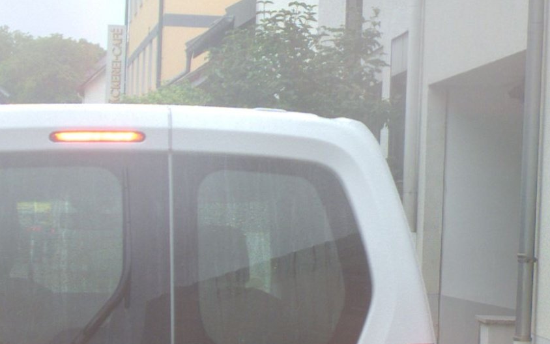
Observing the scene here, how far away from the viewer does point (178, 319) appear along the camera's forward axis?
5557 millimetres

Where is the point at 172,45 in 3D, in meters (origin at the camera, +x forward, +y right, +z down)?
(60.45, -2.77, -3.37)

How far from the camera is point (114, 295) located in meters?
5.56

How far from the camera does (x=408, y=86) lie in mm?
22693

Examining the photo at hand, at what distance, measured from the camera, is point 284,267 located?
18.3 feet

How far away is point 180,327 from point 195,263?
16 cm

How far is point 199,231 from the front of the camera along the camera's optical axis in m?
5.62

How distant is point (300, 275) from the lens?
5601 mm

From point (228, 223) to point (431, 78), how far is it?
47.5ft

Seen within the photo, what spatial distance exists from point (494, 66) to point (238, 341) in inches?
455

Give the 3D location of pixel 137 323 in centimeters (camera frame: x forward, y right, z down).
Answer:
(552, -34, 37)

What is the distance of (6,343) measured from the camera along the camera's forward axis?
547cm

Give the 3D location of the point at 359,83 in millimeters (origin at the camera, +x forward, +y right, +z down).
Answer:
(20450, 774, -801)

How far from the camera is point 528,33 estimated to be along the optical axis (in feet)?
50.5

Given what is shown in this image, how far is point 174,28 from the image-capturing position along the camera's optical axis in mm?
59365
